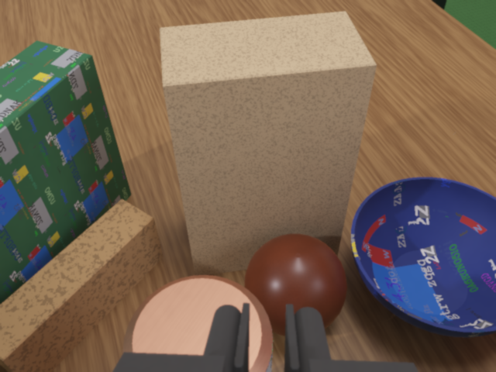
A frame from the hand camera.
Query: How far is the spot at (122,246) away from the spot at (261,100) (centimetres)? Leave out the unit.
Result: 13.4
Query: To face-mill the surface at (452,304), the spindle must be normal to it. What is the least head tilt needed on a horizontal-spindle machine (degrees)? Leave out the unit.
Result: 90
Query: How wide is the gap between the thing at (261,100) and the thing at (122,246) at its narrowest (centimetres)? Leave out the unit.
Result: 2.1
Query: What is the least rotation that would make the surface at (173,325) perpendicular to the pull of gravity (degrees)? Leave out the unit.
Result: 0
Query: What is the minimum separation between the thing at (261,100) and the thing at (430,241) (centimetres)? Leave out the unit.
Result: 0.5
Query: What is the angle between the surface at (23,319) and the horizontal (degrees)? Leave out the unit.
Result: 0
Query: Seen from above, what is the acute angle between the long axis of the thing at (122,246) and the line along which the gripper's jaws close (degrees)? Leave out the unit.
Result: 58
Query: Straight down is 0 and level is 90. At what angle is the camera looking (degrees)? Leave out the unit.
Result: 43
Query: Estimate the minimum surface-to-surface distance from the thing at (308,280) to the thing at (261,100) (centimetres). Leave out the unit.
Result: 0.4
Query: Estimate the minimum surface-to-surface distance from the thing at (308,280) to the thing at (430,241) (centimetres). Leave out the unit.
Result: 0.8
